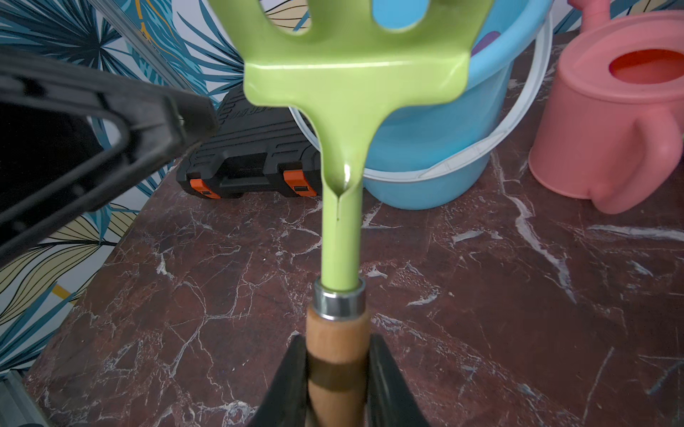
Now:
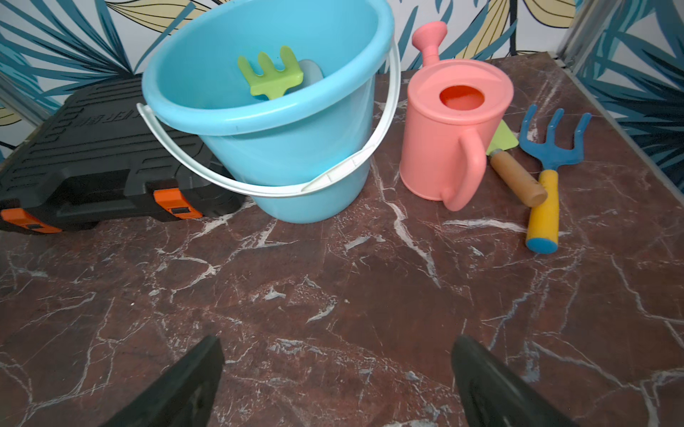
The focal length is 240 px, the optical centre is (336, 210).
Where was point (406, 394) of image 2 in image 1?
[517, 406]
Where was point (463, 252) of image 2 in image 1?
[617, 267]
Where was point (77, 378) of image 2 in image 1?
[230, 305]
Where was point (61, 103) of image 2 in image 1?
[219, 100]
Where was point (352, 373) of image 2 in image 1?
[453, 365]
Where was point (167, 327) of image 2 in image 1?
[288, 282]
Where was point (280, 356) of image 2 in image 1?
[380, 329]
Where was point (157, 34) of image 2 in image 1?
hidden
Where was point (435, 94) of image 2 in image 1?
[602, 65]
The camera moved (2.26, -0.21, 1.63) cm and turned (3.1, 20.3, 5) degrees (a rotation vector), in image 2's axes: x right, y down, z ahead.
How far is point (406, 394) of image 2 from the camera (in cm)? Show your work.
Same point in image 1: (517, 406)
Lens distortion: small, but non-square pixels can throw off triangulation
Depth ≈ 21.4 cm
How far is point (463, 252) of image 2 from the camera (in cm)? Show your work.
Same point in image 1: (617, 267)
Lens distortion: small
Without the rotation = (617, 267) rotated by (-3.1, -20.3, -5) degrees = (475, 249)
Disparity in x = 475 − 463 = 12 px
Pixels from centre = 475 − 336 = 139 px
Depth = (focal length × move right − pixels from centre × move ahead) / disparity = (240 × 2.26 − 139 × 1.63) / 12 = (542.4 − 226.57) / 12 = 315.83 / 12 = 26.3 cm
